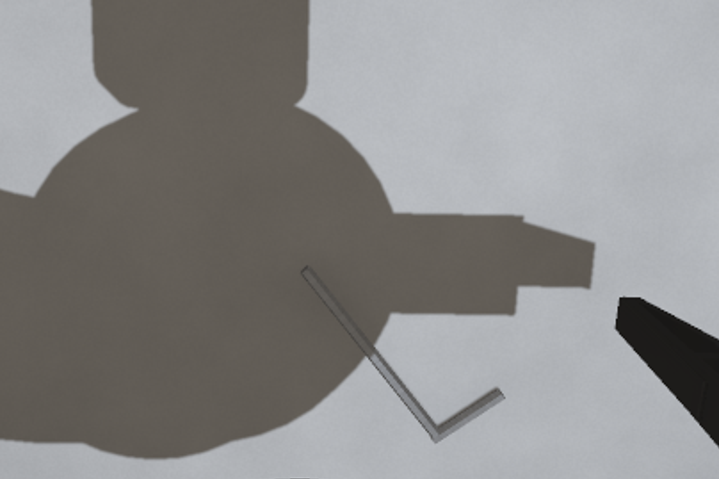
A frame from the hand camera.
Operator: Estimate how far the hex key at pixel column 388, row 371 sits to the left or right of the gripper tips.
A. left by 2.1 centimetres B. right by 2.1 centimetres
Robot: B
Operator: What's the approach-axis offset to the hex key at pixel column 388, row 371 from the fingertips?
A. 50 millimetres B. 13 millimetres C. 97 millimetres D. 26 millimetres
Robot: A
